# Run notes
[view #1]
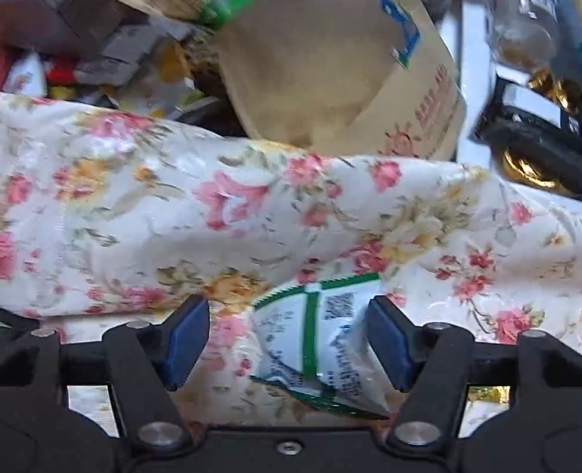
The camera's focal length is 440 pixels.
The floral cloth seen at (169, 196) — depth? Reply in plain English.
The depth is 16.0 cm.
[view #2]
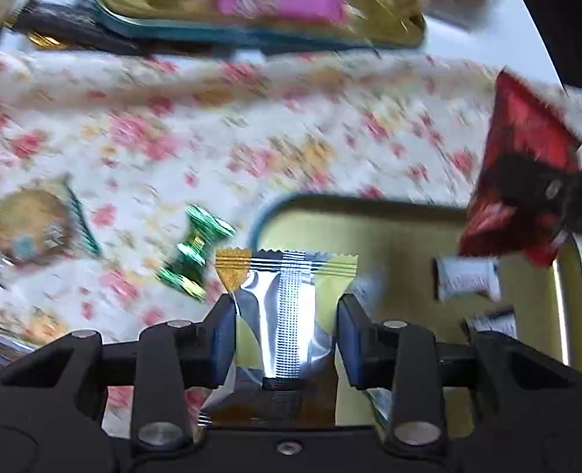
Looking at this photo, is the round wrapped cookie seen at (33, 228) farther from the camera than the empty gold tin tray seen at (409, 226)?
Nope
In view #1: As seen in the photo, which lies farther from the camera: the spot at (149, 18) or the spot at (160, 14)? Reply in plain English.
The farther one is the spot at (149, 18).
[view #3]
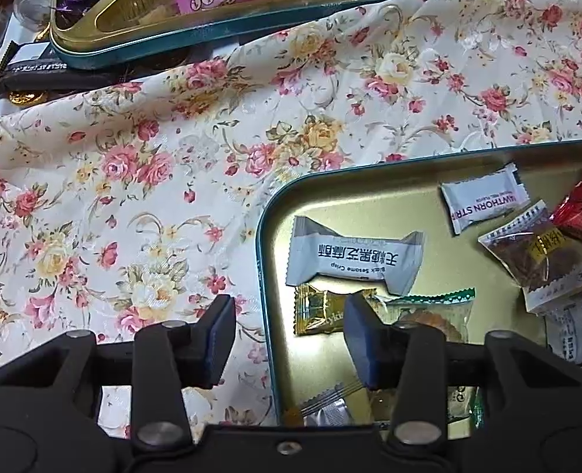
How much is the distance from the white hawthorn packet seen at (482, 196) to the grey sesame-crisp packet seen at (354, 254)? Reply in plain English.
It comes to 10.0 cm.
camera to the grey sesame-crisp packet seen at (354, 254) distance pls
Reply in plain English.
Its depth is about 24.8 cm.
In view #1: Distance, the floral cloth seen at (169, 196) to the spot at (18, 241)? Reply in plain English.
About 7.6 cm, straight-line.
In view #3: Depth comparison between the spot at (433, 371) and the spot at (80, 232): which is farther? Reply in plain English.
The spot at (80, 232) is the more distant one.
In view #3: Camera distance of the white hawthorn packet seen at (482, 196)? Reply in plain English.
It's 26.9 cm away.
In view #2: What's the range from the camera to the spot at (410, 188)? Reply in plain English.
Estimated at 35.2 cm.
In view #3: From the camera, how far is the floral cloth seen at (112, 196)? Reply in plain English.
28.6 cm from the camera.
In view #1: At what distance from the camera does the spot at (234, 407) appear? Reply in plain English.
It's roughly 19.1 cm from the lens.
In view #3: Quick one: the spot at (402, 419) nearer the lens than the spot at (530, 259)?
Yep
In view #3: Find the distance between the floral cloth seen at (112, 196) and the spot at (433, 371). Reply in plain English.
Close to 26.2 cm.
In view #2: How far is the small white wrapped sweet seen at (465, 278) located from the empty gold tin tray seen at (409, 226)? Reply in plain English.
It's about 6.3 cm.
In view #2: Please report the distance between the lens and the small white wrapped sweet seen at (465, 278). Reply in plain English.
Around 33.1 cm.
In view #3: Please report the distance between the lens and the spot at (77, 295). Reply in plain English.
The depth is 26.4 cm.
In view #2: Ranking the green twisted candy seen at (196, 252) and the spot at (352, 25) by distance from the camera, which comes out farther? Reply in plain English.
The spot at (352, 25) is farther.
